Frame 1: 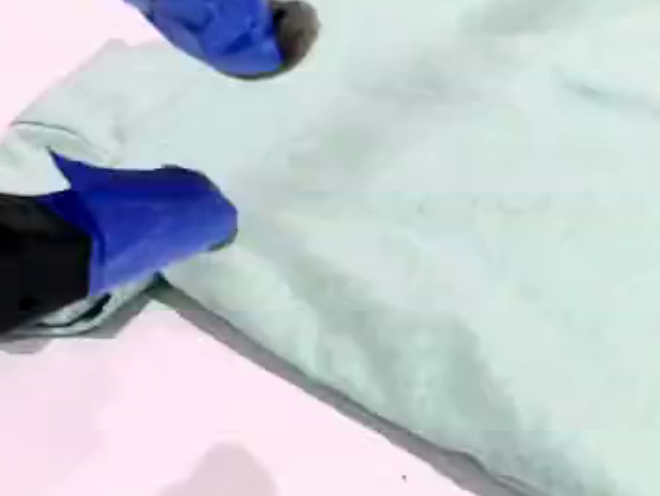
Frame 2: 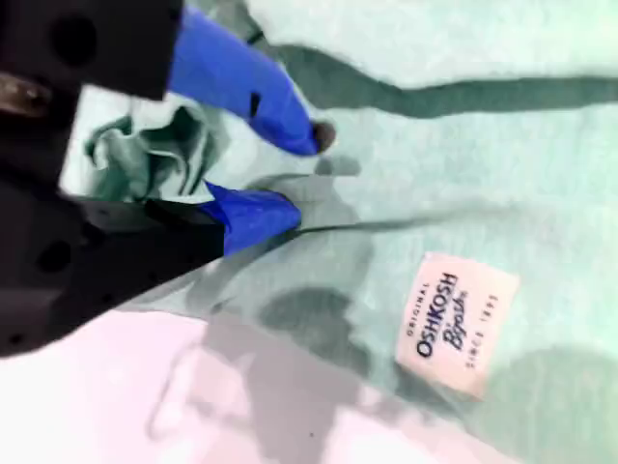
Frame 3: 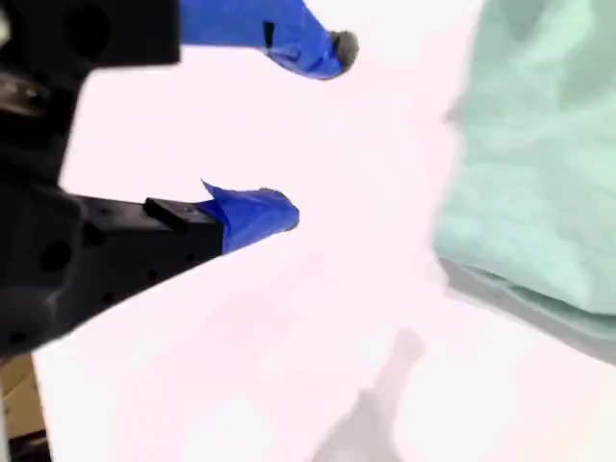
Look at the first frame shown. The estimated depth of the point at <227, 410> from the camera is 0.153 m.
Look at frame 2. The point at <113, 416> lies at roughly 0.163 m from the camera.
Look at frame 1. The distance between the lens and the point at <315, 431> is 0.147 m.
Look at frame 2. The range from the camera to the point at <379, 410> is 0.105 m.
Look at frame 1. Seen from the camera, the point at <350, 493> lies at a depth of 0.136 m.
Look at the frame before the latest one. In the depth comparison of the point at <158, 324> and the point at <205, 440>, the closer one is the point at <205, 440>.
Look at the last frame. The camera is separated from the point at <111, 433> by 0.257 m.
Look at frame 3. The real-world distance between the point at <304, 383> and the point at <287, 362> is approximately 0.016 m.
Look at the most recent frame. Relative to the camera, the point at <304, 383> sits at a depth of 0.197 m.
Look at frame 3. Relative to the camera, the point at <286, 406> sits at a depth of 0.197 m.
